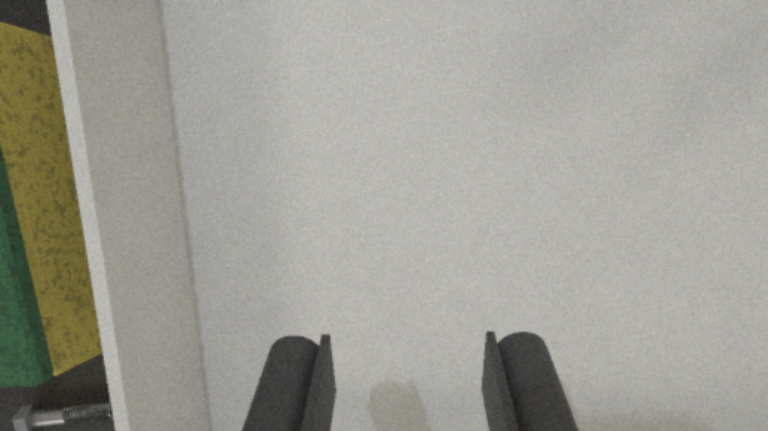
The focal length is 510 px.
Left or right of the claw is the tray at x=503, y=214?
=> Right
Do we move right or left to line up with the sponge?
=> Left
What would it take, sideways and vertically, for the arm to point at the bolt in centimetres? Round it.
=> Left by 13 cm, down by 6 cm
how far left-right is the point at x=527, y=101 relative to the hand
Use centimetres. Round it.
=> Right by 3 cm
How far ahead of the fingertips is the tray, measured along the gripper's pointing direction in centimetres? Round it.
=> 5 cm
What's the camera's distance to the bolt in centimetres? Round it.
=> 18 cm
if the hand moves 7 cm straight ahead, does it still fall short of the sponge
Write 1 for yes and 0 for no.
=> 0
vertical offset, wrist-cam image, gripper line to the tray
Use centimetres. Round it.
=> Up by 1 cm
